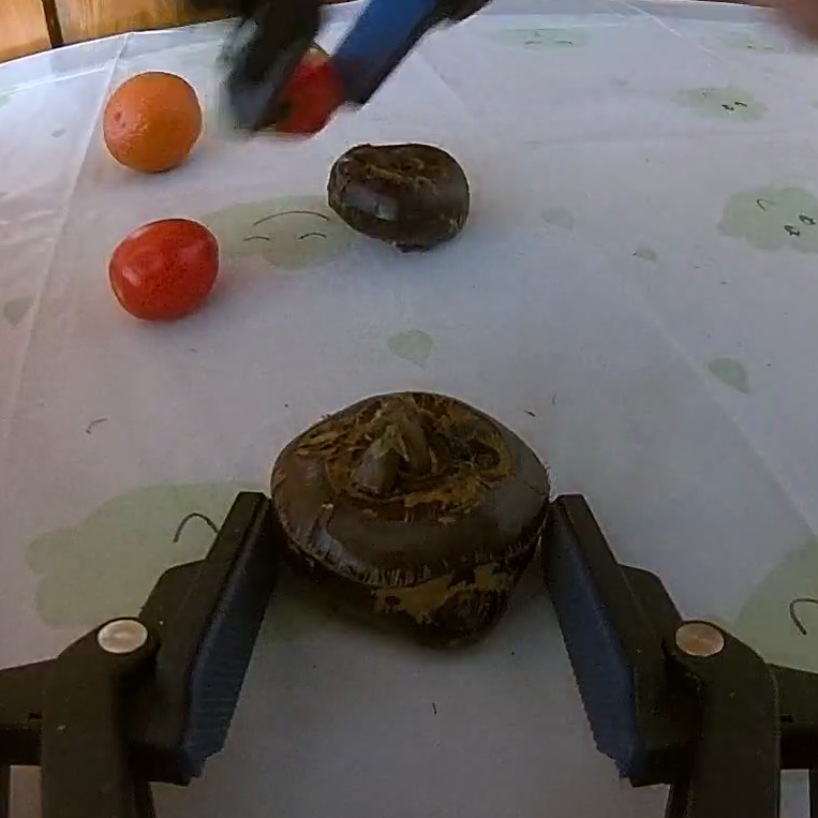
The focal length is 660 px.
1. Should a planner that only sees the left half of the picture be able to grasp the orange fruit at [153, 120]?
yes
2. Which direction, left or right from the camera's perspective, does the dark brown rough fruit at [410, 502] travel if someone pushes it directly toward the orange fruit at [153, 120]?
left
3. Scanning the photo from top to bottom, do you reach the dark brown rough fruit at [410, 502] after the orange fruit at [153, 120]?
yes
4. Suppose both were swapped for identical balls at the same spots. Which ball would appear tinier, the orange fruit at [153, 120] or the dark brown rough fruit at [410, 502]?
the orange fruit
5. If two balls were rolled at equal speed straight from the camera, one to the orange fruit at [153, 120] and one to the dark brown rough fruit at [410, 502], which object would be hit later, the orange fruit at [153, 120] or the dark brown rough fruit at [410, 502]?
the orange fruit
